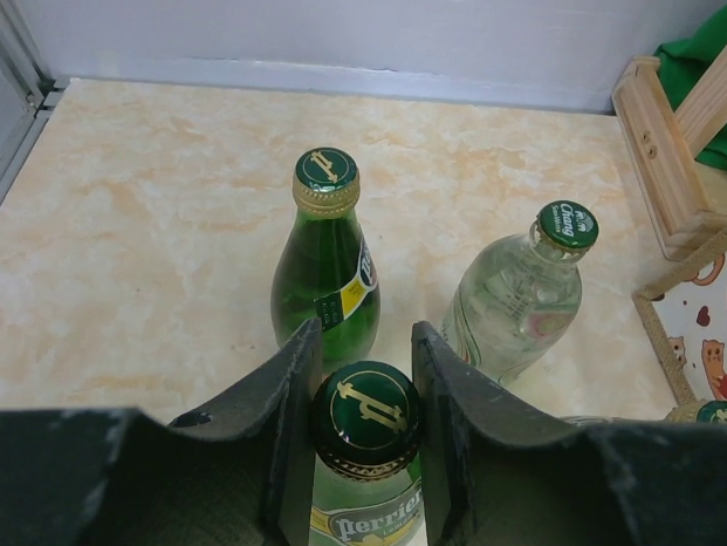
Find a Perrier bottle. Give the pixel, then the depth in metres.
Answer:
(365, 420), 0.108 metres

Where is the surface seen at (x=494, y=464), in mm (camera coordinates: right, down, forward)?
(16, 23, 54)

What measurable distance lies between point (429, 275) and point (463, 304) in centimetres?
12.0

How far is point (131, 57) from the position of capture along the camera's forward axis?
503mm

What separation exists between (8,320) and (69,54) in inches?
12.78

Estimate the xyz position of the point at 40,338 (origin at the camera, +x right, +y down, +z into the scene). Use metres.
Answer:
(-0.236, 0.047, 0.331)

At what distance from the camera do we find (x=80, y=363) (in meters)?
0.323

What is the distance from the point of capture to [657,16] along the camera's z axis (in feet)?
1.521

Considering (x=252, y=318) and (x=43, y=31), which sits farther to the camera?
(x=43, y=31)

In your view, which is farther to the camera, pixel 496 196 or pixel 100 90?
pixel 100 90

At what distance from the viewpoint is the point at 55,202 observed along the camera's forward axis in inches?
15.58

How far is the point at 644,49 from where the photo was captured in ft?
1.614

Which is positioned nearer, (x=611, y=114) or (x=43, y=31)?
(x=43, y=31)

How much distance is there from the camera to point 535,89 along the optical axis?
0.529 metres

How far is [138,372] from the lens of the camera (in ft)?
1.059

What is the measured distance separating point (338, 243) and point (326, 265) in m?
0.013

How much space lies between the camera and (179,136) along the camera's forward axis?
1.469ft

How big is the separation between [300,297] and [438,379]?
5.71 inches
